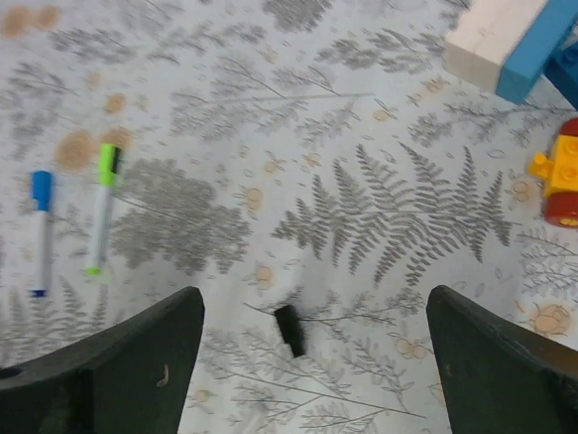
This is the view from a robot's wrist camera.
Is a small leftward camera yaw a good way to centre the blue cap at (x=42, y=178)? Answer: yes
Rotate the picture 90 degrees anticlockwise: which edge, bottom or top, is the blue cap at (x=42, y=178) now closer to? Answer: bottom
